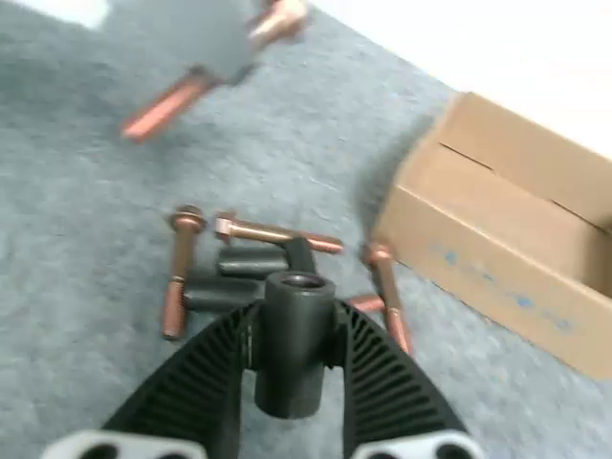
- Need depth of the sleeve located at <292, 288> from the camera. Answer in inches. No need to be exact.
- 4 inches
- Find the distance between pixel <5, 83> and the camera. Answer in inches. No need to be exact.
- 11 inches
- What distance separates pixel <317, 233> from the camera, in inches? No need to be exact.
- 10 inches
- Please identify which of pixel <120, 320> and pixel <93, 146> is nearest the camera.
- pixel <120, 320>
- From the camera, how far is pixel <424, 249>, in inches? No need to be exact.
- 10 inches
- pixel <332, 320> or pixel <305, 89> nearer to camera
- pixel <332, 320>
